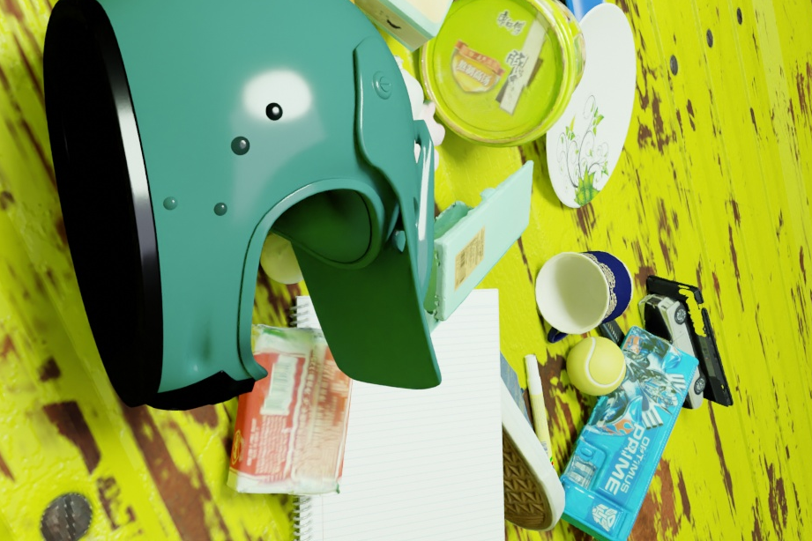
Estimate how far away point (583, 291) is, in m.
0.842
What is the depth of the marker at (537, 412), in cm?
85.2
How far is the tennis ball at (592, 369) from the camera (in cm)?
90.0
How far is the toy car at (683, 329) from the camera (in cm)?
107.3
